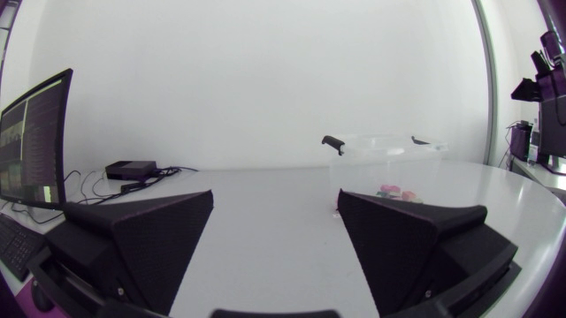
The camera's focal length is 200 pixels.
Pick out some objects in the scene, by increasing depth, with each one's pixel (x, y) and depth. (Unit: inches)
1. clear plastic box: [393, 167]; 12.9 in
2. pink object: [408, 195]; 13.8 in
3. small black box: [120, 170]; 25.7 in

